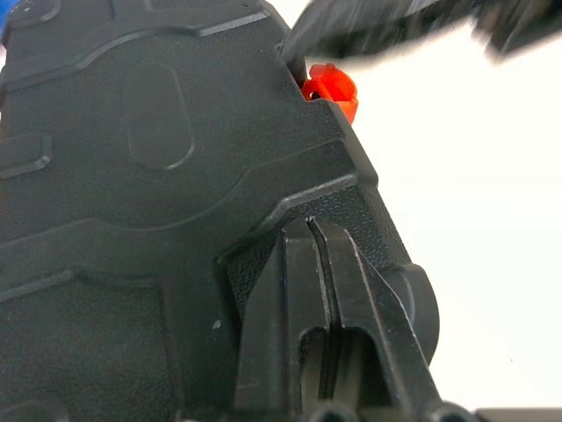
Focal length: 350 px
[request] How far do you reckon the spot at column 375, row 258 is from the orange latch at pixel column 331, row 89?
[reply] ~8.1 cm.
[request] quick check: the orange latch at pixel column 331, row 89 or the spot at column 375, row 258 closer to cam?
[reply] The spot at column 375, row 258.
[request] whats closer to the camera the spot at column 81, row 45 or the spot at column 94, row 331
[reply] The spot at column 94, row 331.
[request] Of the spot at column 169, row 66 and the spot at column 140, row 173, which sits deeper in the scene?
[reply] The spot at column 169, row 66.
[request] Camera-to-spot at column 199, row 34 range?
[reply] ~16.1 cm.
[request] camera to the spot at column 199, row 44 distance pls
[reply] ~15.9 cm.
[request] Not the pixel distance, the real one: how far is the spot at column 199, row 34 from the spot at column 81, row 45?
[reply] ~6.0 cm.
